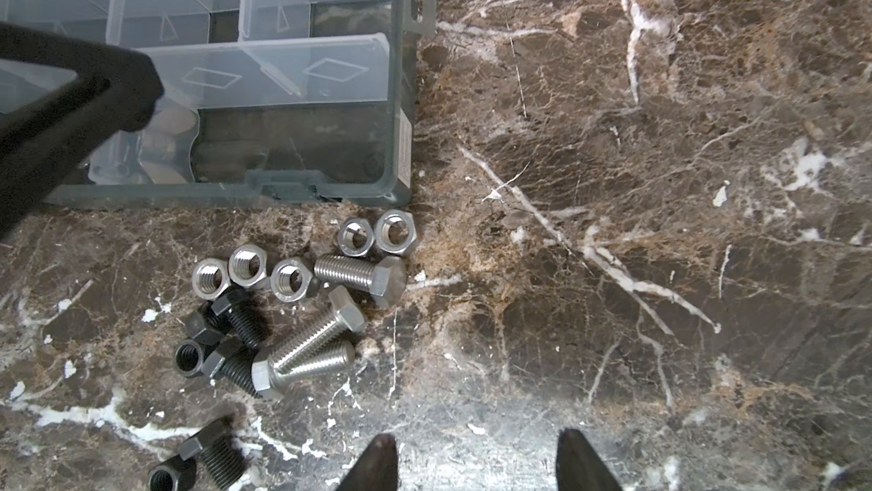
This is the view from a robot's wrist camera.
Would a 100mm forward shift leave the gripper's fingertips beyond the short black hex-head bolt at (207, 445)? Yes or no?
Yes.

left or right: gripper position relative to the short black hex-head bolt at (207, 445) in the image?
Right.

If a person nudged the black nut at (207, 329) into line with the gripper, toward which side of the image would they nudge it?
Right.

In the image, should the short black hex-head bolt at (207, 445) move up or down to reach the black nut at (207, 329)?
Up.

